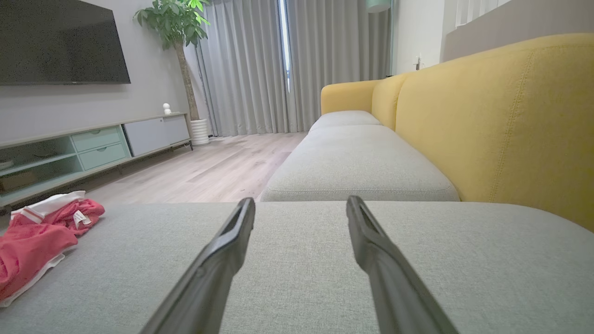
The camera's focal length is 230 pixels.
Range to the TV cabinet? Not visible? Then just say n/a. 6.0 feet
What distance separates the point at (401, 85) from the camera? 4.8 feet
